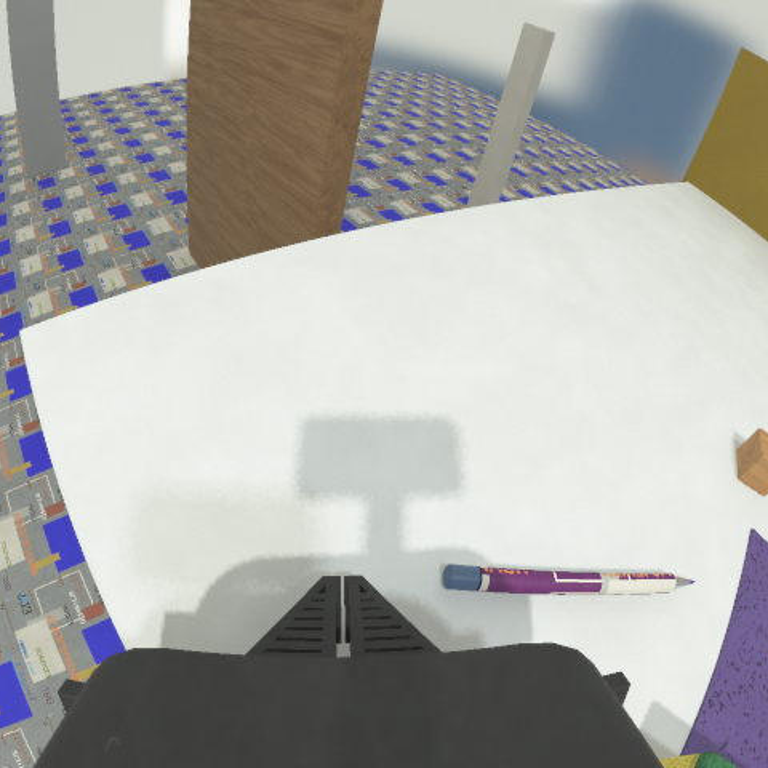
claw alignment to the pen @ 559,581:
3.3 inches to the right / 0.5 inches down
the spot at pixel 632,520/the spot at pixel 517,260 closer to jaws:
the spot at pixel 632,520
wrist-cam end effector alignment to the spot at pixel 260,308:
1.7 inches to the left / 3.5 inches up
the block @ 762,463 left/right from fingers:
9.7 inches to the right
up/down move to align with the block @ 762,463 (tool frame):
0.4 inches up
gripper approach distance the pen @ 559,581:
0.4 inches
